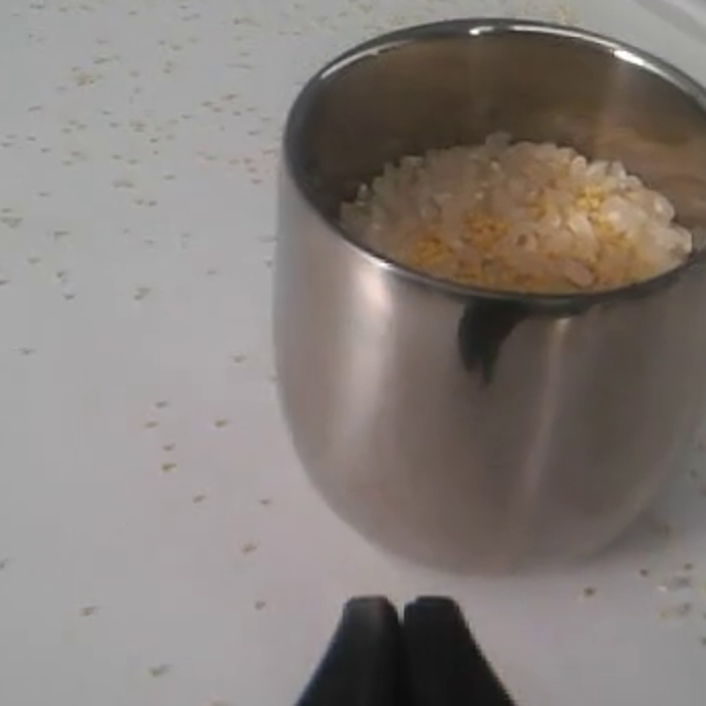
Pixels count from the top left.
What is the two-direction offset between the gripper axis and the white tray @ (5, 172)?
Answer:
Left 3.9 inches and up 1.4 inches
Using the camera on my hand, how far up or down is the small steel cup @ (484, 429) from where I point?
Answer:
Up 0.6 inches
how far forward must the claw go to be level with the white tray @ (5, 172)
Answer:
6.3 inches
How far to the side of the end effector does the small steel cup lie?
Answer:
Right 0.5 inches
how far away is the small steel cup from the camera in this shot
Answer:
5.8 inches
